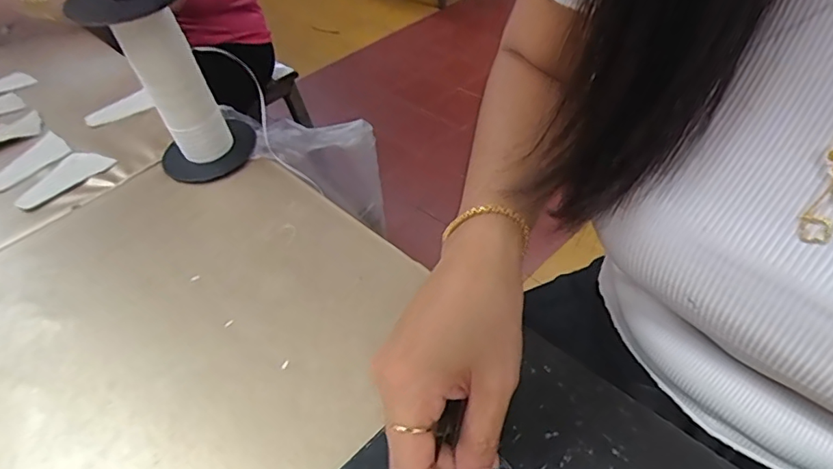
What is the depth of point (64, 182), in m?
0.551
